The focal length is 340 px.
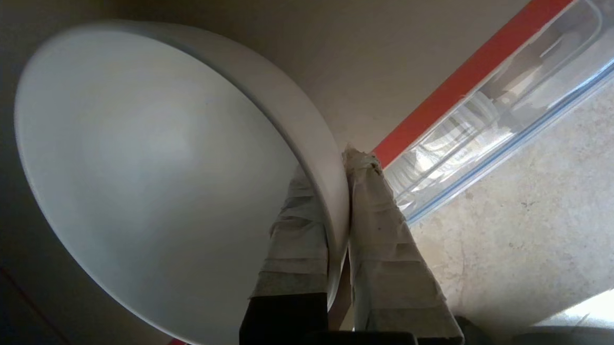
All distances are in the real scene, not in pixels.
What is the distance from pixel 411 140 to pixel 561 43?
221mm

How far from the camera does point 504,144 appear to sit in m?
0.298

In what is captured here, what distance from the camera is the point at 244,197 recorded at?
0.157 meters

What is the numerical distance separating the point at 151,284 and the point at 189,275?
1.6 cm

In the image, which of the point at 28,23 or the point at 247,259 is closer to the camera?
the point at 247,259

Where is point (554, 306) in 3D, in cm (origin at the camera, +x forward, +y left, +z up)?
(59.5, -44.7, -24.2)

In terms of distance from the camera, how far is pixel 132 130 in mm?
147

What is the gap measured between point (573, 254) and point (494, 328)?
20.7 cm

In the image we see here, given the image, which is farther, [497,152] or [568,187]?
[568,187]

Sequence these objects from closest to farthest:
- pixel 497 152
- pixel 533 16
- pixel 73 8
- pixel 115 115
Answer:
1. pixel 533 16
2. pixel 115 115
3. pixel 73 8
4. pixel 497 152

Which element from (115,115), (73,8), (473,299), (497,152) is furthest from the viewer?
(473,299)

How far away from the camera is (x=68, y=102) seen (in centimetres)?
12.7

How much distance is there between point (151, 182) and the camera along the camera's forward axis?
15.4cm

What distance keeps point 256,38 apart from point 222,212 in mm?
80

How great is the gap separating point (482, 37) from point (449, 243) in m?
0.602

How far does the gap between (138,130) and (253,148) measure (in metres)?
0.051

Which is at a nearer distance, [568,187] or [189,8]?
[189,8]

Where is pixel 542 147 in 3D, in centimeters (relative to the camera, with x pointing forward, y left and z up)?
(53.9, -37.9, 4.0)

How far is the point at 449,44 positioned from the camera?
118mm

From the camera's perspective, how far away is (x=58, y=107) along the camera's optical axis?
0.411 ft

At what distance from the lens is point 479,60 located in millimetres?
119

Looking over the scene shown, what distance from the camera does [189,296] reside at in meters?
0.151

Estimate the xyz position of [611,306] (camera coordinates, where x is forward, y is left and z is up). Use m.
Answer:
(0.557, -0.514, -0.227)
